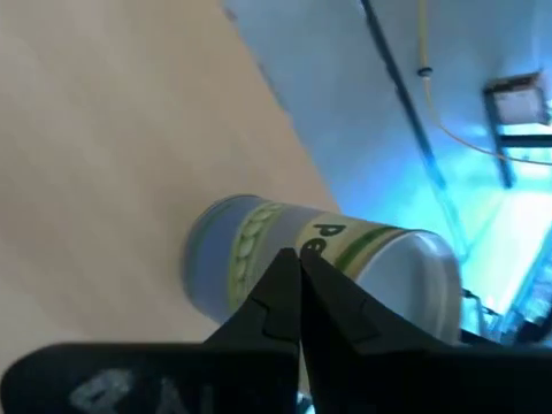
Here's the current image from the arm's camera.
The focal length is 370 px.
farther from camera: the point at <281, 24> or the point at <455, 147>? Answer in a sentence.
Of the point at <281, 24> and the point at <455, 147>, the more distant from the viewpoint is the point at <455, 147>.

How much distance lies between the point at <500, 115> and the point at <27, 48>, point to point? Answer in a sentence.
The distance from the point at <500, 115> to the point at <27, 48> is 2.68 metres.

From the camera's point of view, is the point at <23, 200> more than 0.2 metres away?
no

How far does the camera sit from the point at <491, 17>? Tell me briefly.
The camera depth at the point at <491, 17> is 2.17 metres.

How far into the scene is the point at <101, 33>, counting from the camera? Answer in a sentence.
Seen from the camera, the point at <101, 33> lies at a depth of 0.14 metres.

